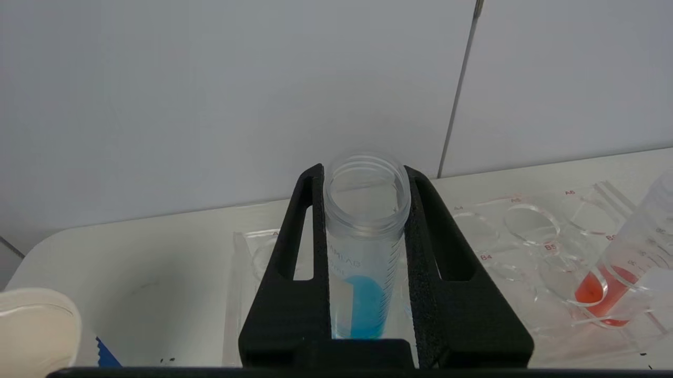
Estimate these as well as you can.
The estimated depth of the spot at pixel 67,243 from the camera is 294 millimeters.
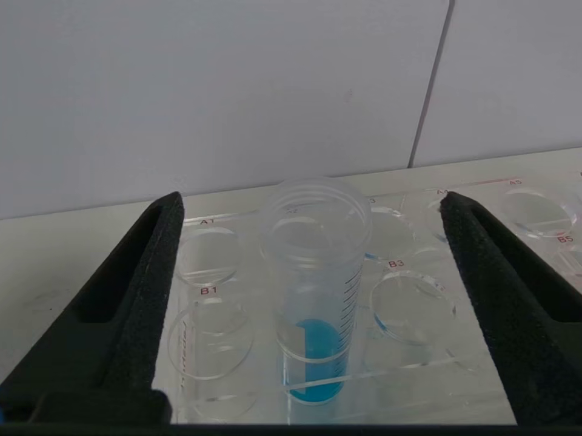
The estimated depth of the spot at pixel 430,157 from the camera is 308 millimeters.
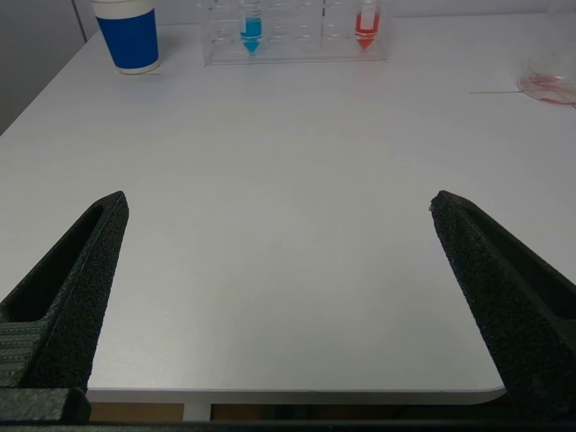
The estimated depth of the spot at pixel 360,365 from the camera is 214 millimeters.
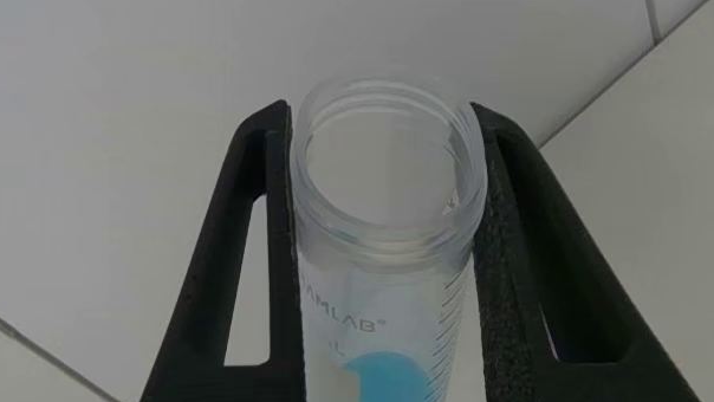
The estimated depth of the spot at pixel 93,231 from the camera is 351 millimeters.
